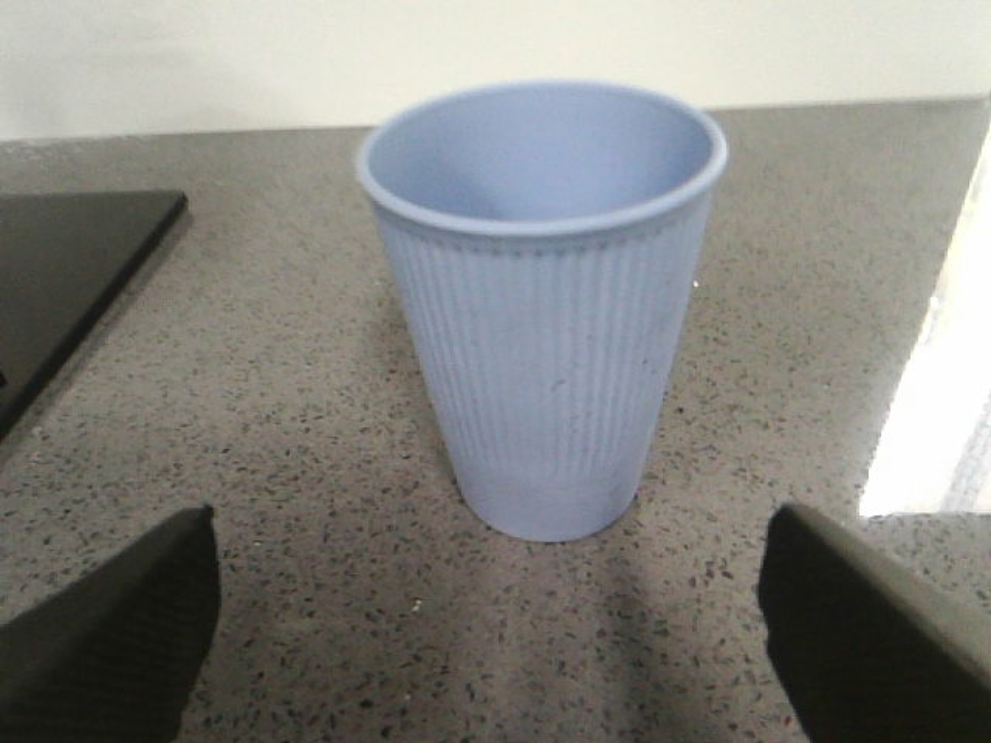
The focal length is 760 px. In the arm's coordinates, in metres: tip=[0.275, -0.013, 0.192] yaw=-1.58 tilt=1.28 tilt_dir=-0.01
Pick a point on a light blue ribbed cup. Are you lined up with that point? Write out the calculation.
Light blue ribbed cup: at (542, 208)
Where the gripper would land if lowered straight down: below the image
Error right in the image: about 0.012 m
Error up in the image: about 0.120 m
Image right, in the arm's axes = (cos(yaw), sin(yaw)) = (cos(-1.58), sin(-1.58)) = (-0.009, -1.000)
Image up, in the arm's axes = (-sin(yaw), cos(yaw)) = (1.000, -0.009)
Move = error right * image right + error up * image up = 0.012 * (-0.009, -1.000) + 0.120 * (1.000, -0.009) = (0.120, -0.013) m
Target = tip + move = (0.275, -0.013) + (0.120, -0.013) = (0.395, -0.026) m
Length of the move = sqrt(0.120^2 + (-0.013)^2) = 0.121 m
Lined up (within 0.02 m)? 0.121 >= 0.02, so no
